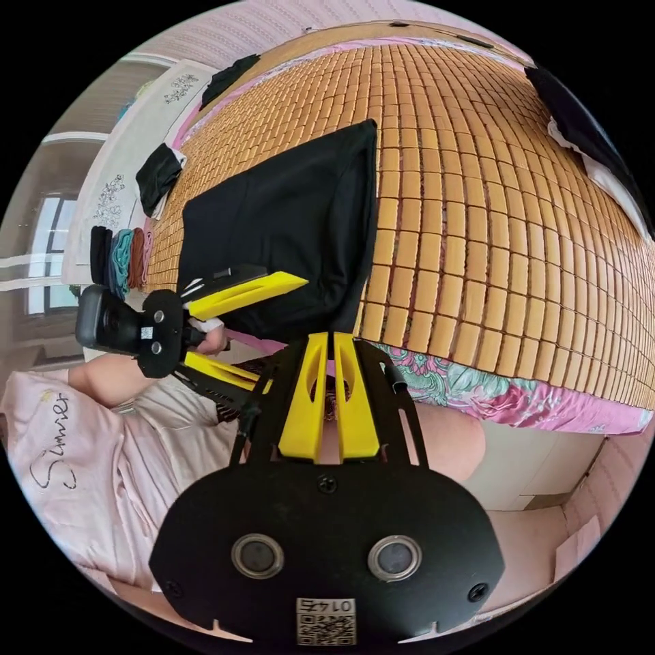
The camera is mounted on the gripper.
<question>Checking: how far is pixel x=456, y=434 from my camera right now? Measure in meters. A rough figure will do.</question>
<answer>That's 0.15 meters.</answer>
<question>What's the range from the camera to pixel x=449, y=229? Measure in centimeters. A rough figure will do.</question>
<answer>Roughly 14 centimeters.</answer>
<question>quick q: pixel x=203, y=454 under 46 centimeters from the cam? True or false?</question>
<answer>True.</answer>
